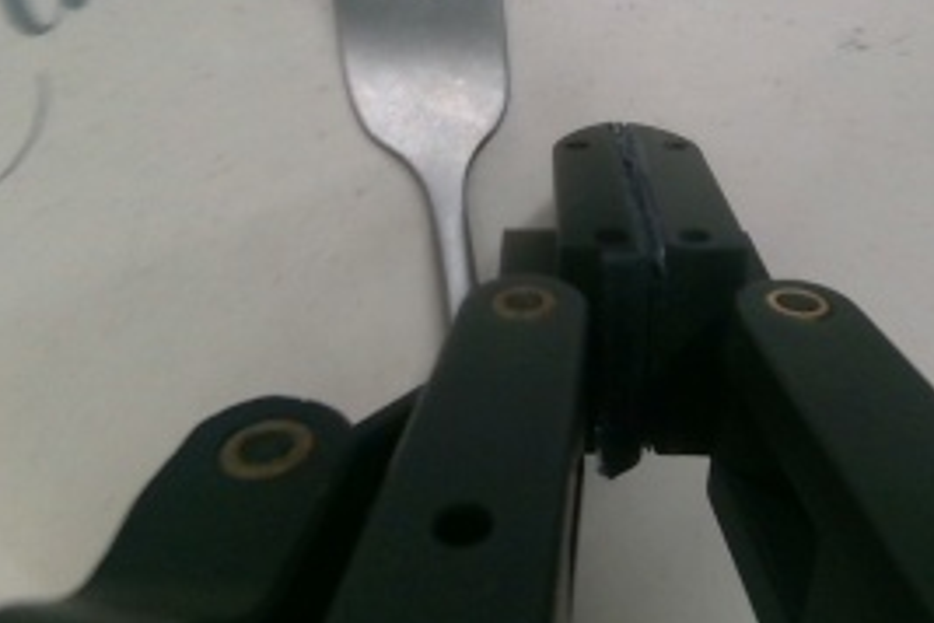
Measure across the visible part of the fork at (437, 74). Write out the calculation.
Real size ≈ 2.3 cm
Opposite edges: (349, 84), (509, 67)
Apparent size = sqrt((509 - 349)^2 + (84 - 67)^2) = 161 px
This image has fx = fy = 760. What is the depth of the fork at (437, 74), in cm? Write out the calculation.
Distance from the camera = focal length * real size / apparent size = 760 * 2.3 / 161 = 10.9 cm
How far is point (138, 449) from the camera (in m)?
0.101
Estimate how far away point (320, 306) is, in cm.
10.6
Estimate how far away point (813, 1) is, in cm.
12.3
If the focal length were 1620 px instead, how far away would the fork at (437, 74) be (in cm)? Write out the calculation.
Distance from the camera = focal length * real size / apparent size = 1620 * 2.3 / 161 = 23.1 cm
